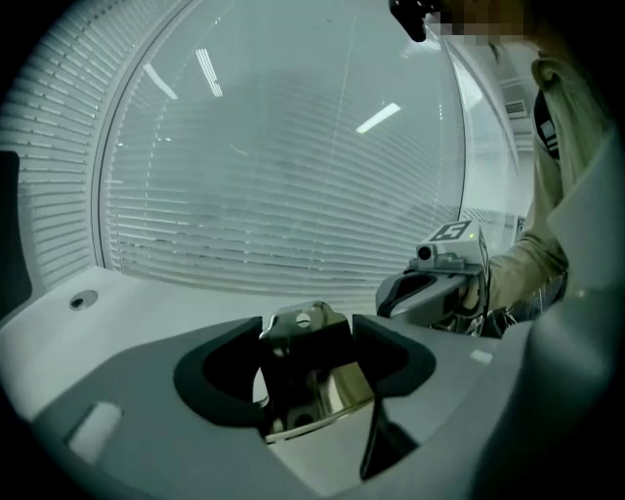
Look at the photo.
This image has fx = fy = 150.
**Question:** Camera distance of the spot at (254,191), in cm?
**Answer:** 28.0

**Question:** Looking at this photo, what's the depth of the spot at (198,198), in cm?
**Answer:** 25.3

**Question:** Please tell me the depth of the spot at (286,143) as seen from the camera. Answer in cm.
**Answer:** 26.8

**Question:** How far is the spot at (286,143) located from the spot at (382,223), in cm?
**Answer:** 30.8

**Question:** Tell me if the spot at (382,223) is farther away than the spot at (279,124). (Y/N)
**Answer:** Y.

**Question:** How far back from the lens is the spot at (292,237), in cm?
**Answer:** 32.7

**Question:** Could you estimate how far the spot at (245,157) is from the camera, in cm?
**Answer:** 25.7

